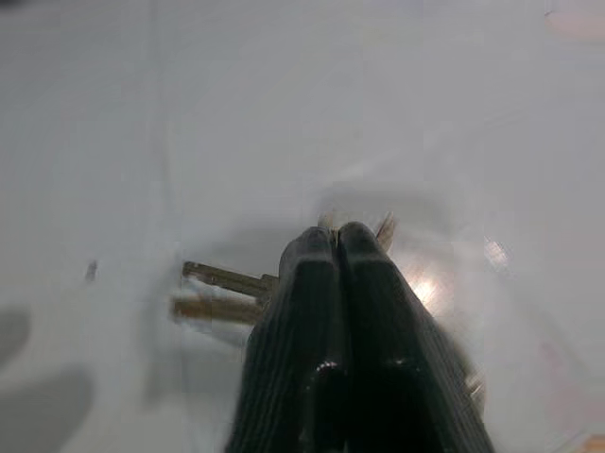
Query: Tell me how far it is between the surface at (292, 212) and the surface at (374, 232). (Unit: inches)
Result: I get 1.2 inches.
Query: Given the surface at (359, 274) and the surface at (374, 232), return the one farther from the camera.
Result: The surface at (374, 232) lies farther out.
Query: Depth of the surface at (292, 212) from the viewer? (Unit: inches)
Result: Maybe 5.5 inches.
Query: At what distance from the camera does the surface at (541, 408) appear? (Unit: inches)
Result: I'd say 3.9 inches.
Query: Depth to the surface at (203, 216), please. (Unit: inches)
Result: The depth is 5.5 inches.
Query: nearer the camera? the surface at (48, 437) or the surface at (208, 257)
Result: the surface at (48, 437)
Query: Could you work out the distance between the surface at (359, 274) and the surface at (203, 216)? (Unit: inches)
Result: approx 3.2 inches
